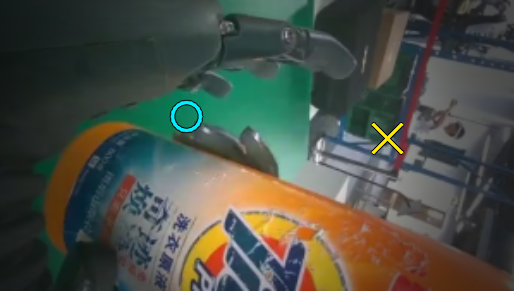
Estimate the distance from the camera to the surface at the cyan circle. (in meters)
About 0.46 meters.
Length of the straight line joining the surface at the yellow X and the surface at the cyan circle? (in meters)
About 2.06 meters.
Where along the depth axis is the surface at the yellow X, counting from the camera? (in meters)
About 2.24 meters.
